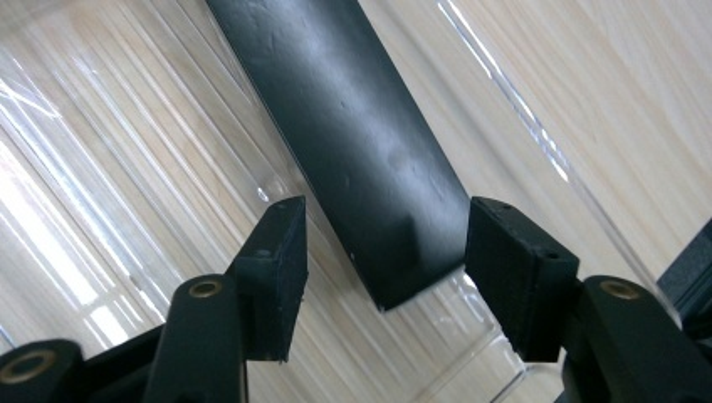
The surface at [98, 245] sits 16.0 cm from the camera.
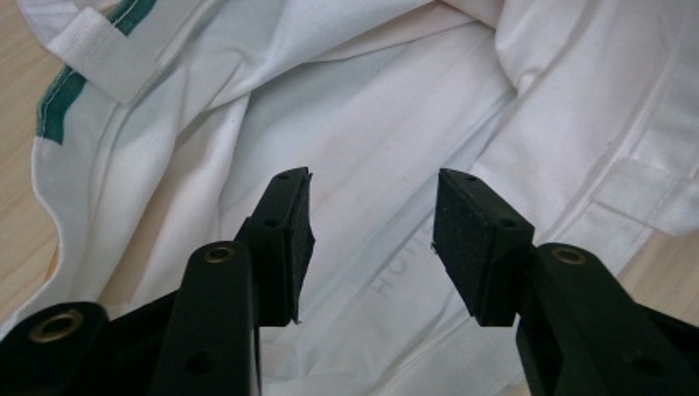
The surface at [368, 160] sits 20.7 cm from the camera.
